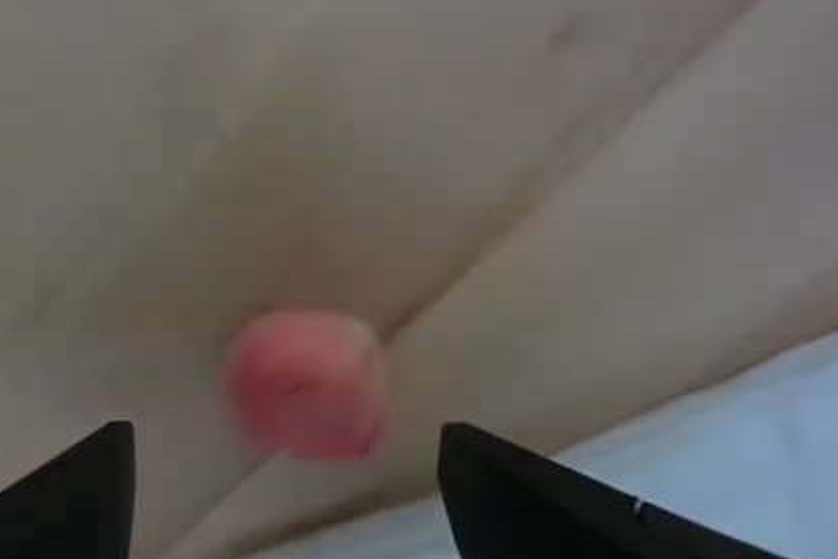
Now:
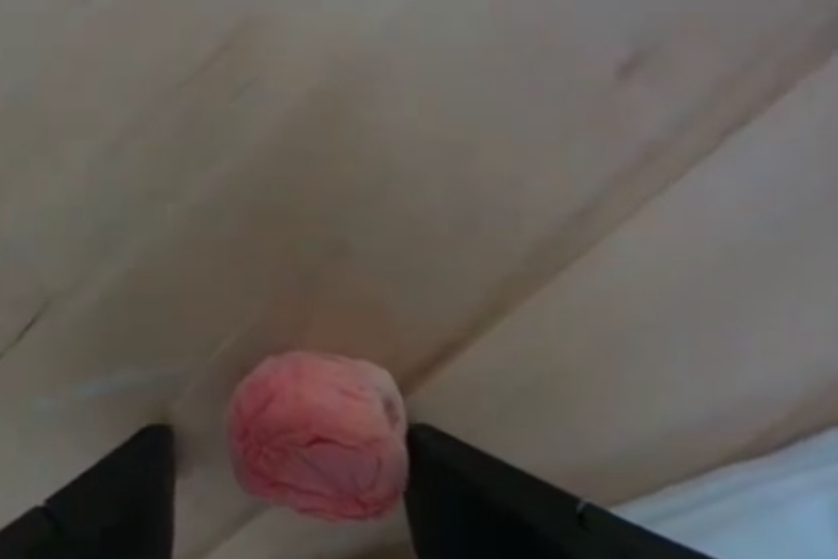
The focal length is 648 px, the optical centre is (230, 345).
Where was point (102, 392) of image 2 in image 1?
[110, 360]
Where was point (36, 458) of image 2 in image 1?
[56, 426]
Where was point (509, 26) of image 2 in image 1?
out of view
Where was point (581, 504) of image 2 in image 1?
on the gripper
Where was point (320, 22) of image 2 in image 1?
out of view
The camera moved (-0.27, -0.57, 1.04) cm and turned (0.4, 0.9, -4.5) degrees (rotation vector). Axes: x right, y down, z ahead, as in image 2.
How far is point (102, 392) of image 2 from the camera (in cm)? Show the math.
Same point in image 1: (110, 360)
Lens distortion: small
Corrected for the turn = (110, 360) rotated by (-0.4, -0.9, 4.5) degrees = (98, 355)
Disparity in y = 355 - 392 = -37 px
Pixels from centre = 355 - 345 = 10 px
Depth = (focal length × move down - pixels from centre × move ahead) / disparity = (648 × (-0.57) - 10 × 1.04) / (-37) = (-369.36 - 10.4) / (-37) = -379.76 / (-37) = 10.3 cm
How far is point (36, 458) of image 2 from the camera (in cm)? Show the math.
Same point in image 1: (56, 426)
Lens distortion: small
Corrected for the turn = (56, 426) rotated by (-0.4, -0.9, 4.5) degrees = (39, 417)
Disparity in y = 417 - 458 = -41 px
Pixels from centre = 417 - 345 = 72 px
Depth = (focal length × move down - pixels from centre × move ahead) / disparity = (648 × (-0.57) - 72 × 1.04) / (-41) = (-369.36 - 74.88) / (-41) = -444.24 / (-41) = 10.8 cm
